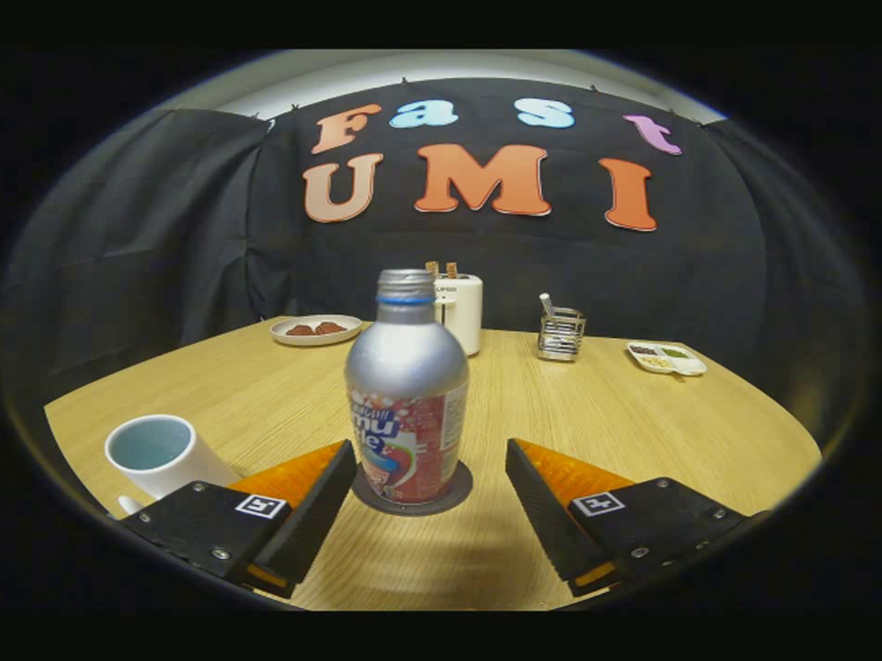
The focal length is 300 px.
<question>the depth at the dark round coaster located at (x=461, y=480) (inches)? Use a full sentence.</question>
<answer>The dark round coaster located at (x=461, y=480) is at a depth of 9.7 inches.</answer>
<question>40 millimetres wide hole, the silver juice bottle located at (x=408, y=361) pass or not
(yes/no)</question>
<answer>No.</answer>
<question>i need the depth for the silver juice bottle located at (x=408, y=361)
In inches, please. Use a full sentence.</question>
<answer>The silver juice bottle located at (x=408, y=361) is at a depth of 6.3 inches.</answer>
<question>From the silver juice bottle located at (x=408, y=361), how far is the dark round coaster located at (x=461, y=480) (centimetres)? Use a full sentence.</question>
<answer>Between the silver juice bottle located at (x=408, y=361) and the dark round coaster located at (x=461, y=480), the distance is 16.4 centimetres.</answer>
